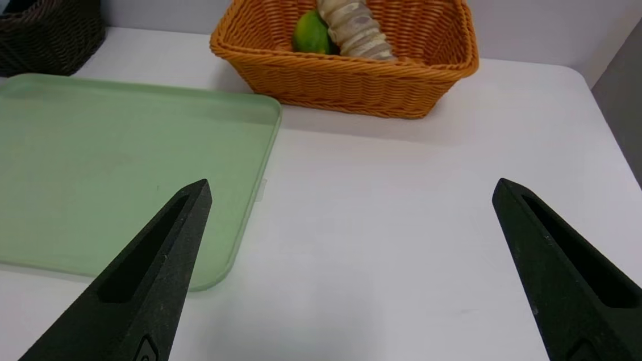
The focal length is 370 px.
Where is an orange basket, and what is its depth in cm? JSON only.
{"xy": [349, 79], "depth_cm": 40.6}
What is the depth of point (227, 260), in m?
0.333
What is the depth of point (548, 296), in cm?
8.8
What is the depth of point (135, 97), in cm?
48.0
